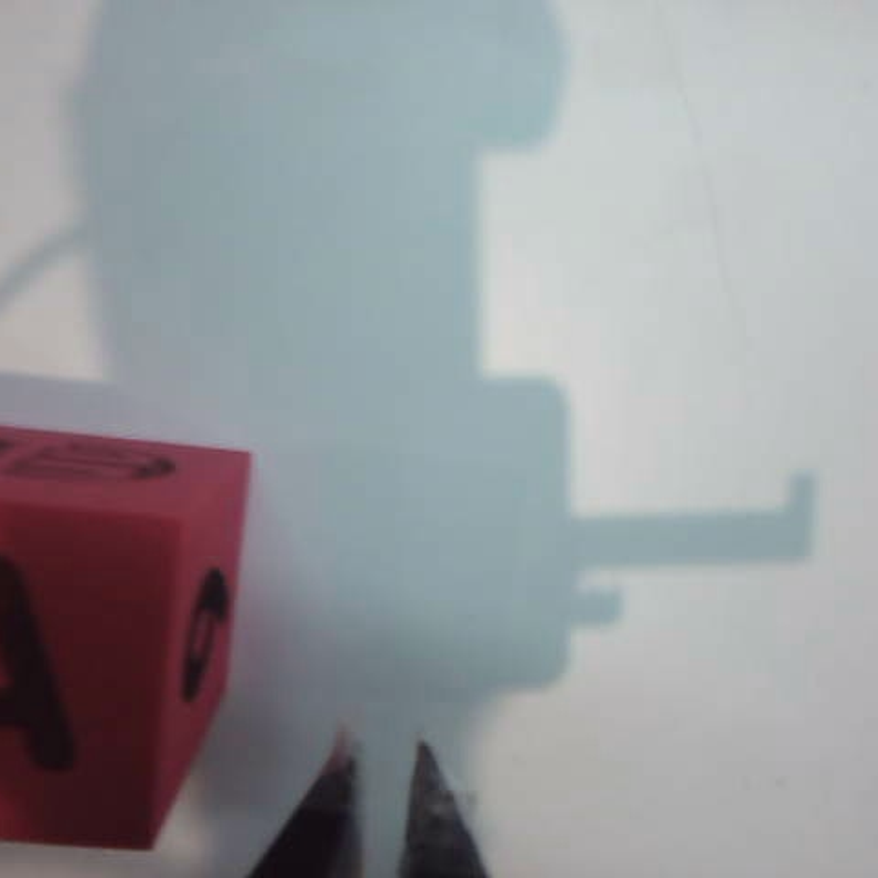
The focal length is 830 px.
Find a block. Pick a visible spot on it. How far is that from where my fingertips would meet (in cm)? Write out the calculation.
Where the fingertips would meet: at (386, 759), depth ≈ 9.6 cm
Block: at (53, 586), depth ≈ 10.9 cm
Forward = object depth - fingertip depth = 10.9 - 9.6 = 1.3 cm
Right of the fingertips ≈ -4.5 cm
Down from the fingertips ≈ -1.8 cm
Straight-line distance = √(forward² + right² + down²) = √(1.3² + (-4.5)² + (-1.8)²) = 5.0 cm
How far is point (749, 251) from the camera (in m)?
0.16
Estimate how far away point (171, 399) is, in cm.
15.8
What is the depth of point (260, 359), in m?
0.16
